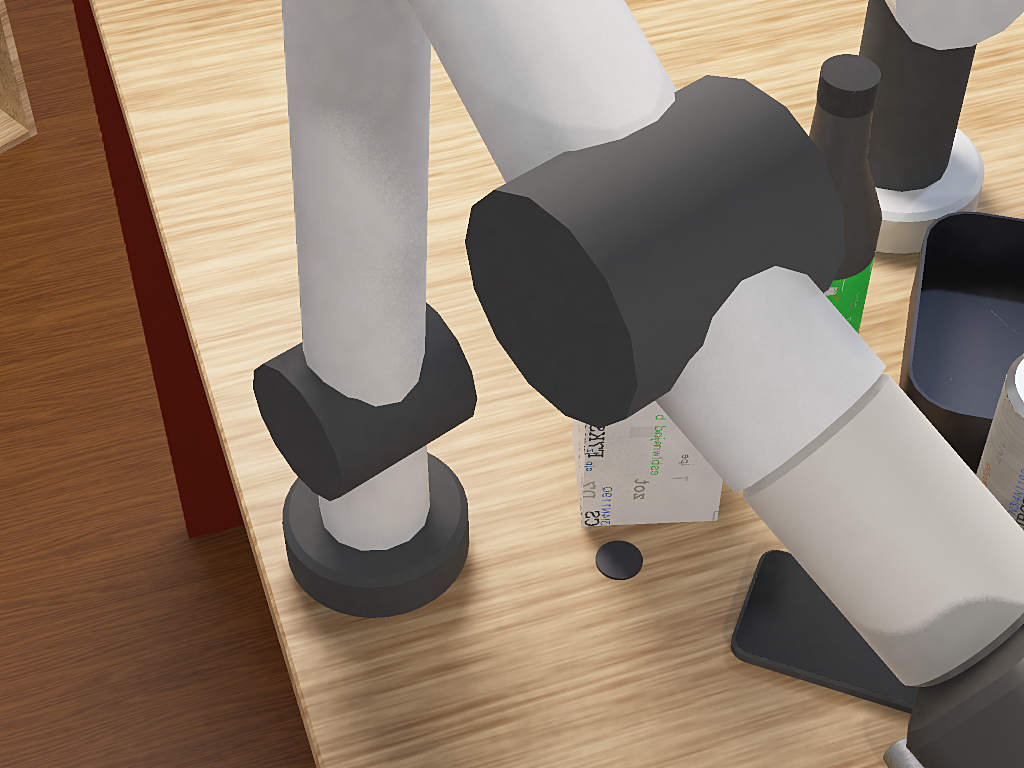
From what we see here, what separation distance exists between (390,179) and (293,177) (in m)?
0.051

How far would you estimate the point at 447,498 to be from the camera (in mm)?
953

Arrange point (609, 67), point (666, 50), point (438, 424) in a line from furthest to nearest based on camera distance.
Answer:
1. point (666, 50)
2. point (438, 424)
3. point (609, 67)

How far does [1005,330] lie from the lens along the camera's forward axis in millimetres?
1083

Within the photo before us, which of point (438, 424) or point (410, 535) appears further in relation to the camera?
point (410, 535)

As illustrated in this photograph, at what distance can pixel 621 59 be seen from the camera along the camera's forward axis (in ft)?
1.696

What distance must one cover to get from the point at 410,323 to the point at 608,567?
0.719 feet

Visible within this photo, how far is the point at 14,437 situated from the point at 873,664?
1.375 meters

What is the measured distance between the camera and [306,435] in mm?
855

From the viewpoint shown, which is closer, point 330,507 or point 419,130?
point 419,130

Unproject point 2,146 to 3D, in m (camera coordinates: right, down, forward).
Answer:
(-0.688, -0.320, 2.392)

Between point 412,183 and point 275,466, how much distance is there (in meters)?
0.313

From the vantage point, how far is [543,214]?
1.583 feet

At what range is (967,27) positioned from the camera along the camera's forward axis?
1014 mm

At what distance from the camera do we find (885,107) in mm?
1081

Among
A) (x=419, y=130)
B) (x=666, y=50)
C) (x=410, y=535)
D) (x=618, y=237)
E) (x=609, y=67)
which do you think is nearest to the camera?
(x=618, y=237)

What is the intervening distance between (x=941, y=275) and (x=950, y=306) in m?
0.028

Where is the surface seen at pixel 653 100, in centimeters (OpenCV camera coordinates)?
(4.1, -8.2, 51.4)

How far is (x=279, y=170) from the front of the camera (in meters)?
1.188

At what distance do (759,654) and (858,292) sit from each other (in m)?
0.206

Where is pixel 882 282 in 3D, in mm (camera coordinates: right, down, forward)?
(233, -64, 1116)

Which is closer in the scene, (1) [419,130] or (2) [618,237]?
(2) [618,237]

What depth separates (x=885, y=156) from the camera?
110.5cm
